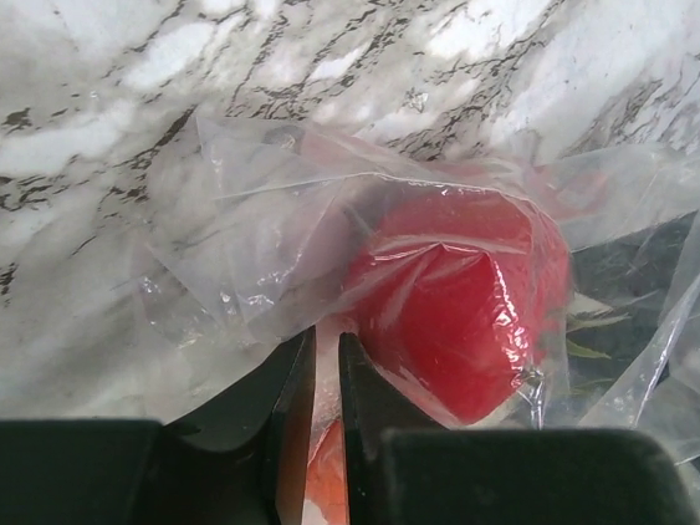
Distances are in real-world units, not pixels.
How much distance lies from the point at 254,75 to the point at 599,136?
21.7 centimetres

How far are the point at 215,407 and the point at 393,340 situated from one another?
72mm

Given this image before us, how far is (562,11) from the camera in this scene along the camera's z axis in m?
0.200

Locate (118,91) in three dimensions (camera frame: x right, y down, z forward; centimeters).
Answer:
(-5.1, -3.8, 10.8)

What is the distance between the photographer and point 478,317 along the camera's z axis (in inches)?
5.36

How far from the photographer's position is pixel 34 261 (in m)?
0.111

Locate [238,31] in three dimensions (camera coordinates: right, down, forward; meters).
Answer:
(-0.027, -0.056, 0.120)

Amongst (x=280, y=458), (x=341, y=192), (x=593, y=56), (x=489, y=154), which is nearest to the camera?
(x=280, y=458)

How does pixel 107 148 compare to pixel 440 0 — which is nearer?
pixel 107 148

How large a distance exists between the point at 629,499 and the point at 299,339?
10.4 cm

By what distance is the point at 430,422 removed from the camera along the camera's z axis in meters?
0.079

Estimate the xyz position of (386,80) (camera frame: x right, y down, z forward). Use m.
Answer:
(0.011, -0.058, 0.156)

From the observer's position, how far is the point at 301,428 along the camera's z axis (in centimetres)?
11.0

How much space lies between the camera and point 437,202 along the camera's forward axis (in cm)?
15.5

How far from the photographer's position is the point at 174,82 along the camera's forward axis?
11.5cm

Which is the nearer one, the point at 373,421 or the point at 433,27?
the point at 373,421

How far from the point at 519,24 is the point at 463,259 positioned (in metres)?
0.106

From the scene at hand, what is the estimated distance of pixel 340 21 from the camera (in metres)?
0.137

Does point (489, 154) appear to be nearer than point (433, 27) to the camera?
No

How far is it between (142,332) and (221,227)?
3.8 centimetres

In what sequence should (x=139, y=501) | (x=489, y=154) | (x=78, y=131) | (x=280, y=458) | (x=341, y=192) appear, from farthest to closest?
(x=489, y=154) → (x=341, y=192) → (x=78, y=131) → (x=280, y=458) → (x=139, y=501)

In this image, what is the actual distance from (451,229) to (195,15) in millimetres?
88

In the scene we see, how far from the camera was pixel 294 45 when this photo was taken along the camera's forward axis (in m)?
0.131
